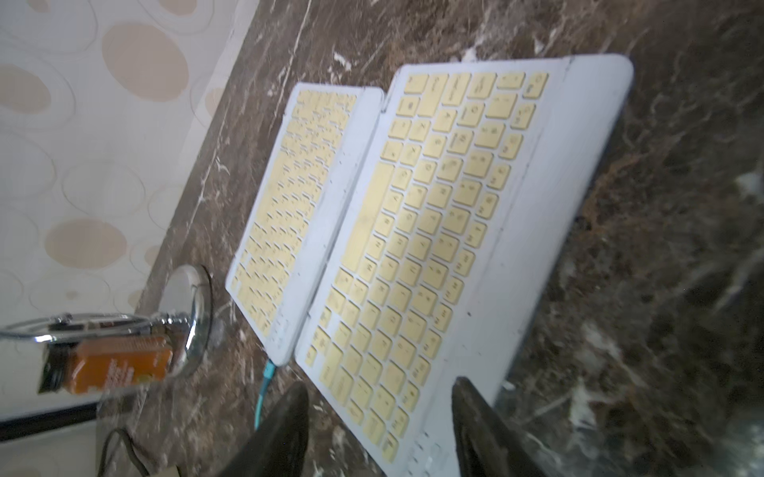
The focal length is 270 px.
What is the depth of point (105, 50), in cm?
39.7
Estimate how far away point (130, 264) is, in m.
0.563
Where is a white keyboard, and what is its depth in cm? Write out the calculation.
Position in the image: (489, 140)
Edge pixels: (359, 441), (522, 60)
Apparent span = √((522 - 359)² + (441 - 60)²) = 414 px
Actual span ≈ 24.8 cm
Distance = focal length · actual span / apparent span = 270 · 24.8 / 414 = 16.2 cm
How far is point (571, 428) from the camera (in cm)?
12.0
